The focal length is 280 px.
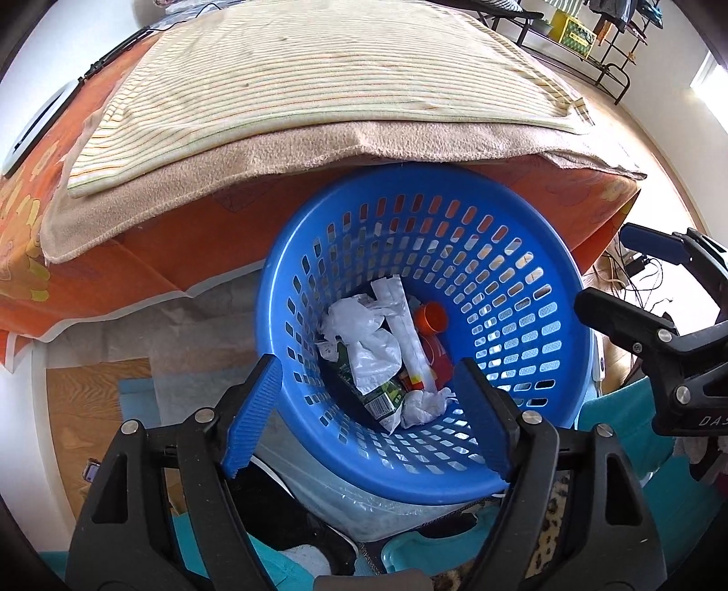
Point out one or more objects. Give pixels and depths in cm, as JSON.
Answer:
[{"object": "green carton", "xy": [382, 396], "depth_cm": 30.3}, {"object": "long white wrapper", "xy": [407, 332], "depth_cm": 35.7}, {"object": "orange cup", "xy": [432, 318], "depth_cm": 39.5}, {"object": "blue perforated plastic basket", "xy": [523, 282], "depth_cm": 24.5}]

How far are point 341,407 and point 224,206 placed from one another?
25.4 centimetres

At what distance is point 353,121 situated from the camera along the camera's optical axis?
0.465 ft

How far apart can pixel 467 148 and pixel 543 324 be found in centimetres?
17.2

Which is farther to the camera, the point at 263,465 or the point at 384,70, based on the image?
the point at 263,465

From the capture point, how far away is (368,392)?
0.965 ft

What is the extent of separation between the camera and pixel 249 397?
81 mm

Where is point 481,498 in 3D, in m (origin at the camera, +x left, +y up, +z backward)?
(-0.068, -0.125, -0.120)

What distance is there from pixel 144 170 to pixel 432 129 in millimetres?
178

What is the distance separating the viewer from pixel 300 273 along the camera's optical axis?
0.682 feet

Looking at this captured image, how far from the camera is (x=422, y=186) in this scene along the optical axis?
22.5 centimetres

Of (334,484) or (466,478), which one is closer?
(466,478)

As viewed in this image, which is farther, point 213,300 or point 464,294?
point 213,300

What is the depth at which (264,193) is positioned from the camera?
0.17 metres

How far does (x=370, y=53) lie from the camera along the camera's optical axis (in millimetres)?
181

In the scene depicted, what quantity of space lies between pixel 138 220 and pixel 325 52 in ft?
0.65

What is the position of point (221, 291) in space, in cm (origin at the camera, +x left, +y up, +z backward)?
(21.9, -0.7, -39.1)

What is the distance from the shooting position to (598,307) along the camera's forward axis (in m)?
0.09
